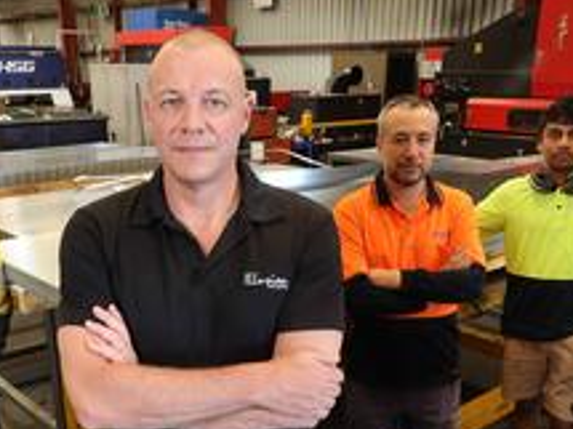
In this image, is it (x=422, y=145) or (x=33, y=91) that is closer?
(x=422, y=145)

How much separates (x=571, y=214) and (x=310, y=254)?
1.55 meters

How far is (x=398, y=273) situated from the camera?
2.05 meters

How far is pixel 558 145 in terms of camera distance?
2503 mm

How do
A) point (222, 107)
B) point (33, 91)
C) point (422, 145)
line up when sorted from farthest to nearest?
point (33, 91), point (422, 145), point (222, 107)

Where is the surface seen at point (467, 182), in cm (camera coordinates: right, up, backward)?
(114, 19, -408)

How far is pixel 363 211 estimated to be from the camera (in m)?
2.22

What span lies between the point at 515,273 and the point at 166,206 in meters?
1.75

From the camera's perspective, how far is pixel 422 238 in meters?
2.16

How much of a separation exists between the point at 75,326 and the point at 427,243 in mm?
1267

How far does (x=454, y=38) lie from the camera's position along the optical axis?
1044 centimetres

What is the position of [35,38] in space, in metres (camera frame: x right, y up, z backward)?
(-9.00, 6.20, -22.44)

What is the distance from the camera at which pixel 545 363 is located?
2601mm

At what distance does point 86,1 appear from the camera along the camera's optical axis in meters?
19.1

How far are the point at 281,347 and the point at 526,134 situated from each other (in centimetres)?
434

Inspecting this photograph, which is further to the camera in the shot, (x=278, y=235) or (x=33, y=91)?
(x=33, y=91)

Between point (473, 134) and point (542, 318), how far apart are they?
10.4 ft

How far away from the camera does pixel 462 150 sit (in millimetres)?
5550

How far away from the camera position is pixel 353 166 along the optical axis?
446 cm

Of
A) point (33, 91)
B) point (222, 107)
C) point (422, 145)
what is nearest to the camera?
point (222, 107)

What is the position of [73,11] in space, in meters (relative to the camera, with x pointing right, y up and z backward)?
(-6.69, 6.23, -19.66)

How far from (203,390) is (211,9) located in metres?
13.8
